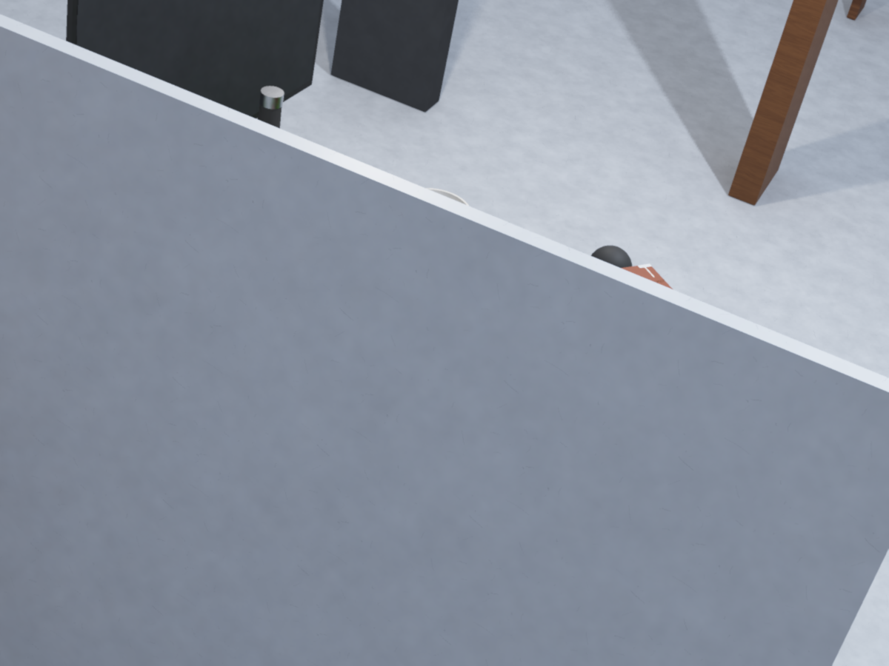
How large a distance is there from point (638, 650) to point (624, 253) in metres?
0.85

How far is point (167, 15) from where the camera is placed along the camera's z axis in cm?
200.9

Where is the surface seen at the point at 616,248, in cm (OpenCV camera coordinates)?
(25.3, -12.5, 229.4)

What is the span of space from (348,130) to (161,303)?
246.0 centimetres

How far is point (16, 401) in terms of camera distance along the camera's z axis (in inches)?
70.89

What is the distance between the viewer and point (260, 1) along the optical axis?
2.20m

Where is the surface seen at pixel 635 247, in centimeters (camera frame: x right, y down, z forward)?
(46.8, -21.0, 382.1)

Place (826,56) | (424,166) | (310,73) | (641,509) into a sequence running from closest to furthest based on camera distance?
(641,509), (310,73), (424,166), (826,56)

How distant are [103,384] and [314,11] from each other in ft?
2.82

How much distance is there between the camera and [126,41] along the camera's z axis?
6.406 ft

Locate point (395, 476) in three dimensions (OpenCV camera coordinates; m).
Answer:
(-0.050, 0.147, 1.595)

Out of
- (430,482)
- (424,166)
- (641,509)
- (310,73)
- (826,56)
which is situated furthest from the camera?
(826,56)

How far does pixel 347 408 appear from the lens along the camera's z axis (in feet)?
5.18

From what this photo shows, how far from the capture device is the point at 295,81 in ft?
7.88

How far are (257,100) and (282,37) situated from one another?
100 millimetres

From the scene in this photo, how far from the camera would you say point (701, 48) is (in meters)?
4.81

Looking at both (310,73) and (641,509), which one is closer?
(641,509)

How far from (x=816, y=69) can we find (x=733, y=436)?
3676mm

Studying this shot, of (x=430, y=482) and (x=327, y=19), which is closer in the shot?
(x=430, y=482)

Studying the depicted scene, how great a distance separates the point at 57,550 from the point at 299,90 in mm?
866

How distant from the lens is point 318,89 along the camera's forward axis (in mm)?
4173

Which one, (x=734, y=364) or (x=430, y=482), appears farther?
(x=430, y=482)

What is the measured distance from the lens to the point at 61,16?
13.935 ft
